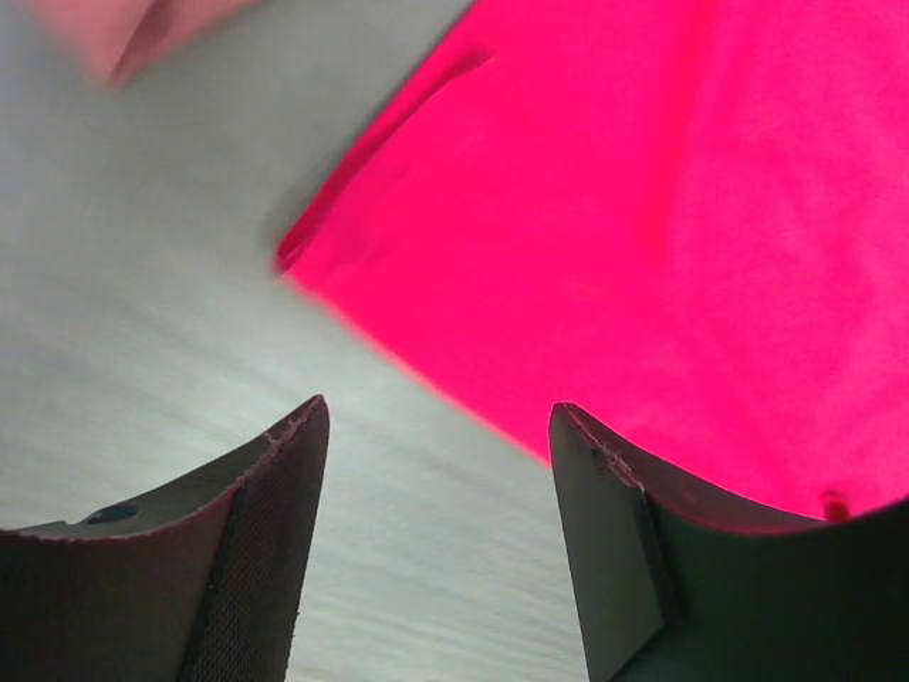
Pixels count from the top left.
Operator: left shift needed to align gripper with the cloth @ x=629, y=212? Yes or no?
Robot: No
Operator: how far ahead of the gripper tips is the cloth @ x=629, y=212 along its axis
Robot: 12 centimetres from the fingertips.
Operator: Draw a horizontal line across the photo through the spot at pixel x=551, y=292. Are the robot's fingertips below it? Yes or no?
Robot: Yes.
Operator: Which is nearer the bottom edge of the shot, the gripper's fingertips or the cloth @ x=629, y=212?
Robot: The gripper's fingertips are closer to the bottom edge than the cloth @ x=629, y=212.
